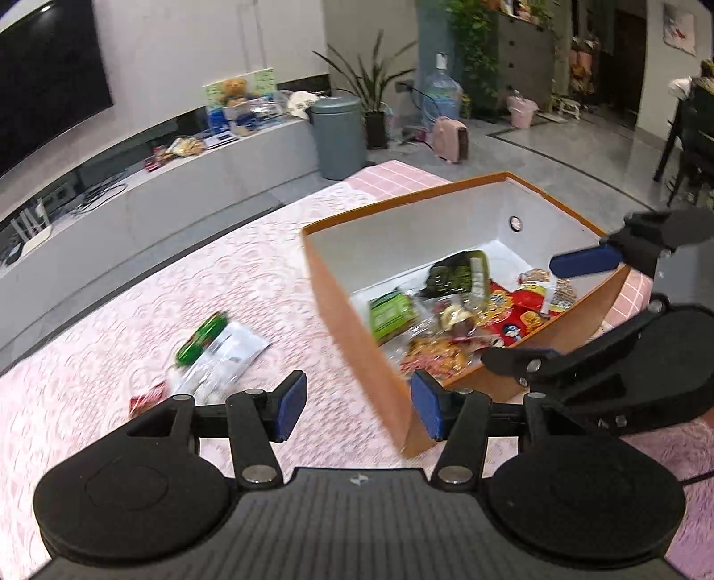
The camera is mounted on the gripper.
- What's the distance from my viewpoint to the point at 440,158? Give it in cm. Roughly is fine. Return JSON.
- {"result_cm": 168}
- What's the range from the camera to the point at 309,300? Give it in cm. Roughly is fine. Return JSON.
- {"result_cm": 41}
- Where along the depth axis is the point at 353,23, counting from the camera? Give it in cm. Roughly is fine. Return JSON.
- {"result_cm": 145}
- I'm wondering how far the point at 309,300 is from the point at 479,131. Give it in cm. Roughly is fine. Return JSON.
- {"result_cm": 220}
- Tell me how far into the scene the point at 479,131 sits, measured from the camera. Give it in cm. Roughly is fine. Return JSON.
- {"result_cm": 202}
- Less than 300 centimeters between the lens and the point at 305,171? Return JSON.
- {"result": true}
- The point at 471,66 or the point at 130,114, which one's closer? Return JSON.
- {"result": "point at 130,114"}
